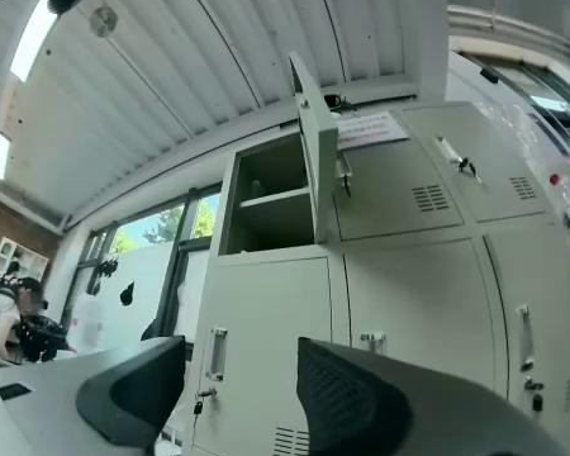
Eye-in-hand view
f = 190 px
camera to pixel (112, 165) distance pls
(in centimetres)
About 173.6 centimetres
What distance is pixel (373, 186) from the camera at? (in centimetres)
About 43.5 centimetres
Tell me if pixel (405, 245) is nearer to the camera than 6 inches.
Nope
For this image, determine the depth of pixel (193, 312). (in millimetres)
About 1193 millimetres
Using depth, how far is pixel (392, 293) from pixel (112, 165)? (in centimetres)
About 284.3 centimetres
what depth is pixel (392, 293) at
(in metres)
About 0.313 metres
